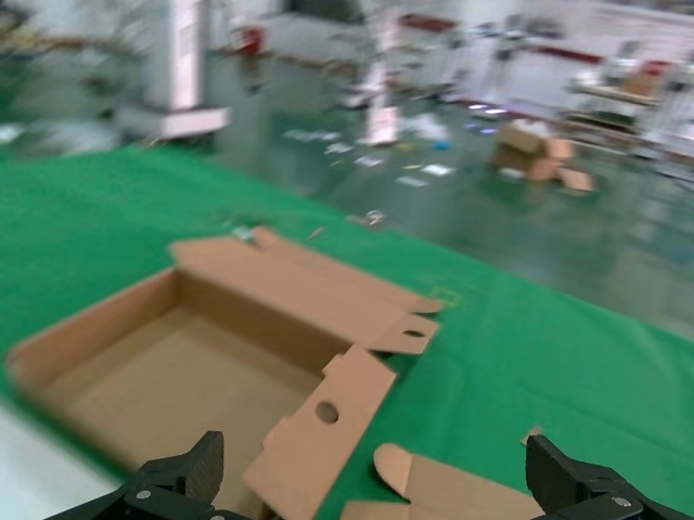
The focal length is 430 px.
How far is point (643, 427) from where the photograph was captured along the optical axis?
45.8 cm

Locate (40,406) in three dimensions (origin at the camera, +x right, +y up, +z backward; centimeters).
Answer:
(-25.0, -11.7, -34.1)

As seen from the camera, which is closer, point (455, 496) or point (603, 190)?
point (455, 496)

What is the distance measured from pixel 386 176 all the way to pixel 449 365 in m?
3.00

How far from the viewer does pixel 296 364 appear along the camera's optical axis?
44.7cm

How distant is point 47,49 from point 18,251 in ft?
17.93

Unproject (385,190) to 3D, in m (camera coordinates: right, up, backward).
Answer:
(0.267, 0.538, -3.150)

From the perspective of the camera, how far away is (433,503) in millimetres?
341

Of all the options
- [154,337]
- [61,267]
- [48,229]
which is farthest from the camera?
[48,229]

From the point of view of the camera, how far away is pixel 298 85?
5417 millimetres

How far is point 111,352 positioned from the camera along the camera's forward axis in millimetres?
411

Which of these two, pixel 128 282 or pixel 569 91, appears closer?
pixel 128 282

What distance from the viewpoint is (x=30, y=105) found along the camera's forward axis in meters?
3.16

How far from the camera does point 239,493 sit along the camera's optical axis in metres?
0.32

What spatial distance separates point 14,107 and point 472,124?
452.8cm

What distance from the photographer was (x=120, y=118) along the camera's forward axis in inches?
113.46

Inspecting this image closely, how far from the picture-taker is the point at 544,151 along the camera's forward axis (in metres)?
3.67

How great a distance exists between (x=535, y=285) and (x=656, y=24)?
5.79 m

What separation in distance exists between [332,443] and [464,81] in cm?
610.0

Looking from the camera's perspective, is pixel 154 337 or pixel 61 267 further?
pixel 61 267

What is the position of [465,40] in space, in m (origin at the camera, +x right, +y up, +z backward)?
(1.511, 2.889, -5.473)

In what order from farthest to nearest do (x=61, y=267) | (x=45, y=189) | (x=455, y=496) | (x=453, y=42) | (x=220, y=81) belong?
(x=453, y=42) → (x=220, y=81) → (x=45, y=189) → (x=61, y=267) → (x=455, y=496)

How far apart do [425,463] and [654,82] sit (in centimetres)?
588.2
